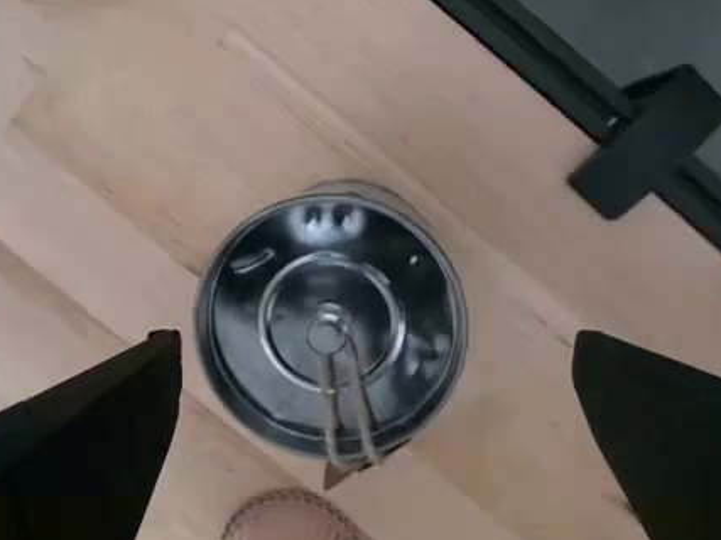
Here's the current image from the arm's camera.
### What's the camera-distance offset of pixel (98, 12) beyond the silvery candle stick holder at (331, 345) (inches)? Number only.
2.7

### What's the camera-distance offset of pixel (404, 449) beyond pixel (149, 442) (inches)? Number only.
6.6

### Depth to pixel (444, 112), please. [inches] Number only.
9.0

